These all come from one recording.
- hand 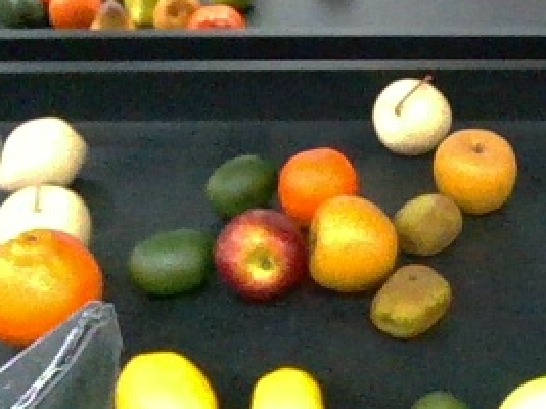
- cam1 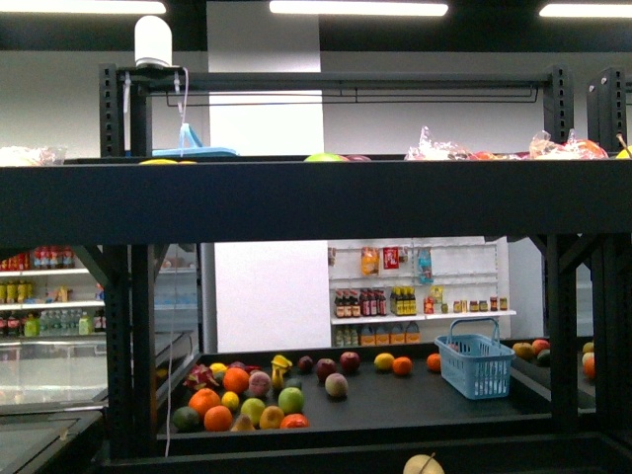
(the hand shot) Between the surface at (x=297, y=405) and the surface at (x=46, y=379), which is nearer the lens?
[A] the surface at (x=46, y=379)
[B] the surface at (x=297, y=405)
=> A
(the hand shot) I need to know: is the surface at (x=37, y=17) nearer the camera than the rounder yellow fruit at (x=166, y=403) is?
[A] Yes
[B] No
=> B
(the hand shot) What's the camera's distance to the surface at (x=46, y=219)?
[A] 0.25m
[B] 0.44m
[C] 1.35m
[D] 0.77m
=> D
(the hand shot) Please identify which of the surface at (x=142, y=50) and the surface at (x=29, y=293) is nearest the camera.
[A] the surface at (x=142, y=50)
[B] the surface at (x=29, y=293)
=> B
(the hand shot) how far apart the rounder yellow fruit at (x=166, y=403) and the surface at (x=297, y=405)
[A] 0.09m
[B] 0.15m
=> A
